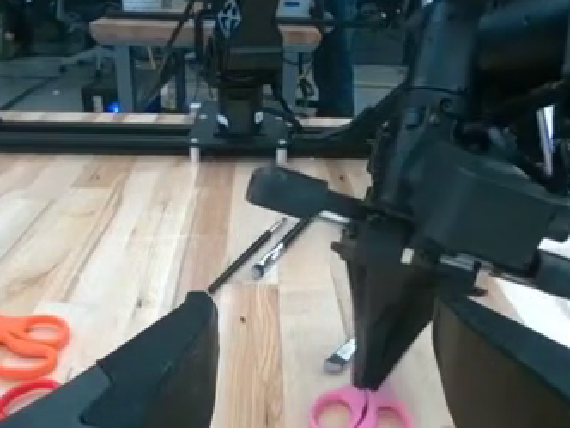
Q1. If this photo were flipped vertically, would the orange scissors near (0,329) appear on the left or right side of the gripper?
[a] left
[b] right
A1. [a]

Q2. If a sheet were pulled sideways across the picture so it covered the orange scissors near (0,329) before the pink scissors near (363,403), which side would it come from, right or left?
[a] left
[b] right
A2. [a]

Q3. If y counts upward from the bottom of the image, does min(y of the orange scissors near (0,329), y of the pink scissors near (363,403)) equal the y of the orange scissors near (0,329)?
[a] yes
[b] no
A3. [b]

